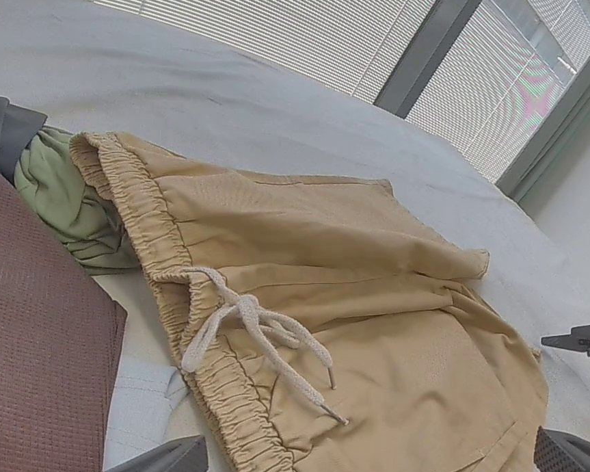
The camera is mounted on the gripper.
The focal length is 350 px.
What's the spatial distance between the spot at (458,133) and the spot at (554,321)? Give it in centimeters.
It comes to 145.2 centimeters.

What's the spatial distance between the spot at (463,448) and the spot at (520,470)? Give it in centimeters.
It comes to 7.9 centimeters.

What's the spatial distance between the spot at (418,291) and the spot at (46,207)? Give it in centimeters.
It comes to 32.1 centimeters.

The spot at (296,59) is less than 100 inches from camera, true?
yep

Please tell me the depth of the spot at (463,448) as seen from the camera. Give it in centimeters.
Roughly 21.5 centimeters.

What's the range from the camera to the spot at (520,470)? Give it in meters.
Close to 0.223 meters.

